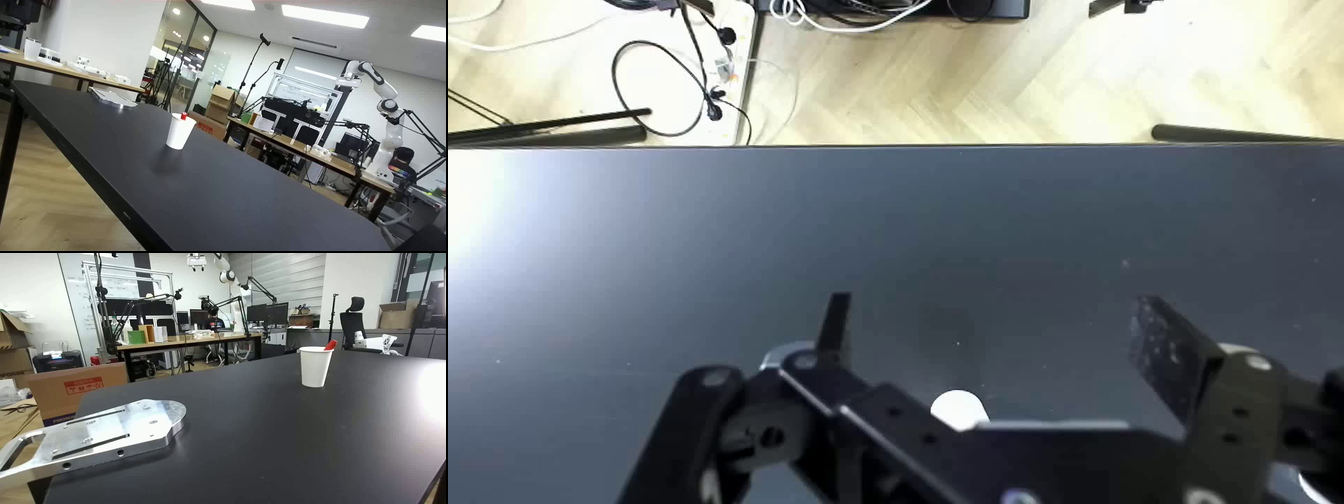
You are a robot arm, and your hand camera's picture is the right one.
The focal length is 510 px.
(1) Out of the point at (1070, 310) and the point at (835, 45), which is closer in?
Options: the point at (835, 45) | the point at (1070, 310)
Solution: the point at (1070, 310)
(2) Range to the point at (791, 84)?
Options: 50.6 centimeters | 85.4 centimeters | 144.1 centimeters | 243.2 centimeters
Solution: 144.1 centimeters
(3) How far from the camera would you say the cup at (959, 409) is?
Options: 55.8 centimeters | 84.2 centimeters
Solution: 55.8 centimeters
(4) What depth would a depth sensor at the camera report for the point at (536, 210)?
Options: 33.9 centimeters | 50.5 centimeters
Solution: 50.5 centimeters
(5) what's the real distance the cup at (959, 409) to the point at (791, 84)
Options: 244.1 centimeters | 115.3 centimeters
Solution: 115.3 centimeters
